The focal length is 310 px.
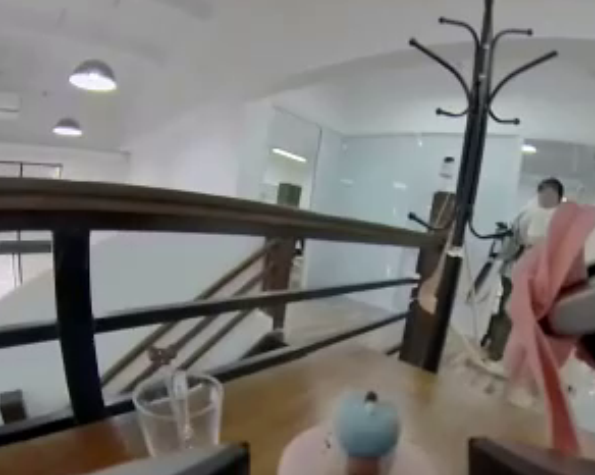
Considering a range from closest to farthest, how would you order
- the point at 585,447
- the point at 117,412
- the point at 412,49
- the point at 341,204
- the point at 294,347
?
the point at 585,447, the point at 117,412, the point at 294,347, the point at 412,49, the point at 341,204

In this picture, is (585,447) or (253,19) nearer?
(585,447)

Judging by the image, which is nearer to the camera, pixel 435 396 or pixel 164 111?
pixel 435 396

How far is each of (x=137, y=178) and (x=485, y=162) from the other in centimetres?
570.2

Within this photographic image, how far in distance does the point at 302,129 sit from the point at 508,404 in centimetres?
427.6

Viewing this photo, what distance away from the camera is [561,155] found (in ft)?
8.794

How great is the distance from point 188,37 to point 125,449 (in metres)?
5.002

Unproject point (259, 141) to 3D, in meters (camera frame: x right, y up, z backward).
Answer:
(-0.441, 1.098, -3.589)

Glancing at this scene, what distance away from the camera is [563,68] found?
7.751 feet

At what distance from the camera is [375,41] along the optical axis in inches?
76.76

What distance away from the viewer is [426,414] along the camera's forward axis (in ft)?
1.279

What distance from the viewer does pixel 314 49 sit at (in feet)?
7.758

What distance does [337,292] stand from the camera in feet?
3.233

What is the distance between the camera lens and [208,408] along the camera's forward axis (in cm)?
24.6

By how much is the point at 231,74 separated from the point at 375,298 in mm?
3202

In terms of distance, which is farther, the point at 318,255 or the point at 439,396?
the point at 318,255

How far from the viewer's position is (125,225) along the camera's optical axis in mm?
524

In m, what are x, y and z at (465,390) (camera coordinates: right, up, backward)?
(0.304, -0.275, -0.460)

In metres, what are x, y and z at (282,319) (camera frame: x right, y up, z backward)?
(-0.144, -0.700, -2.615)

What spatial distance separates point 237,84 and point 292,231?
114.40 inches

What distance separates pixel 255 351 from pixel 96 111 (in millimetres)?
5574

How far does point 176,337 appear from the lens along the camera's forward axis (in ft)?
6.854

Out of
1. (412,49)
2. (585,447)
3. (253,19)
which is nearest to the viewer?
(585,447)
